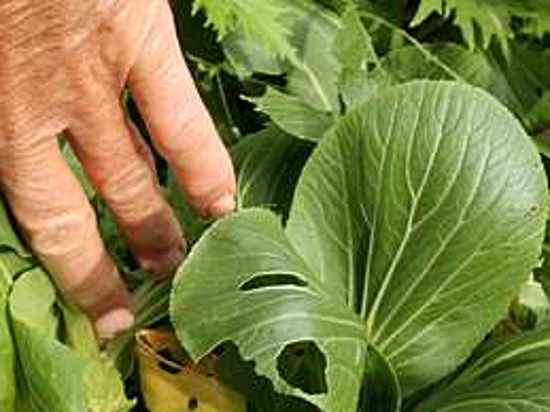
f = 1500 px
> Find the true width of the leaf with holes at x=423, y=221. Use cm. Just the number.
10.9
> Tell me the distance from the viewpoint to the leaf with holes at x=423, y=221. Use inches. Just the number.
25.6
